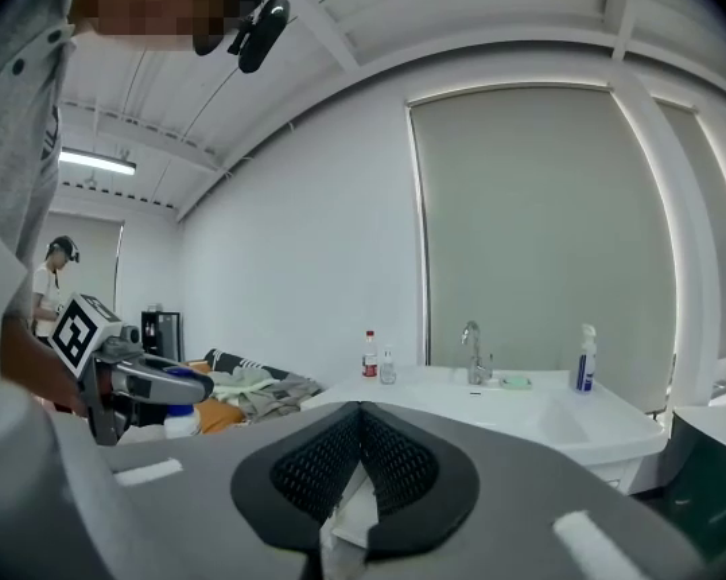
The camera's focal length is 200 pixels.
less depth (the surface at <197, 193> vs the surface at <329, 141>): the surface at <329, 141>
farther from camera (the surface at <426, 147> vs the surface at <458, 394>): the surface at <426, 147>
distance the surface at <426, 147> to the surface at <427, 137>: 0.079 m
